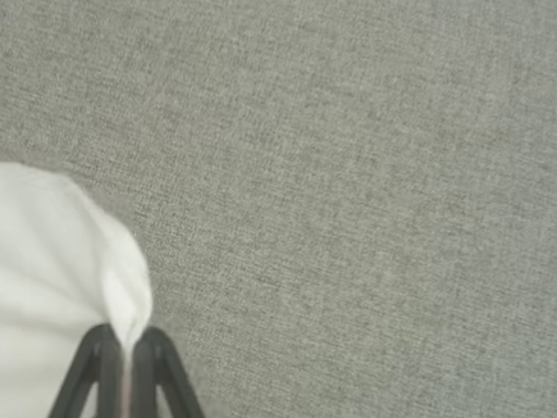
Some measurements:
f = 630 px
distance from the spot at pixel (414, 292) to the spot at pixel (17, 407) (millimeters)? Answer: ~147 millimeters
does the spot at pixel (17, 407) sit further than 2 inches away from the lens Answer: Yes
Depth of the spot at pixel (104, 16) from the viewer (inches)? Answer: ~9.3 inches
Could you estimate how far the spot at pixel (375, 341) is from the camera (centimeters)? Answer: ~21.3 centimeters
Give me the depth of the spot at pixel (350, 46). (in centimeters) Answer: ~25.8 centimeters
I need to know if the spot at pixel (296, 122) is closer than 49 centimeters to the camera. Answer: Yes
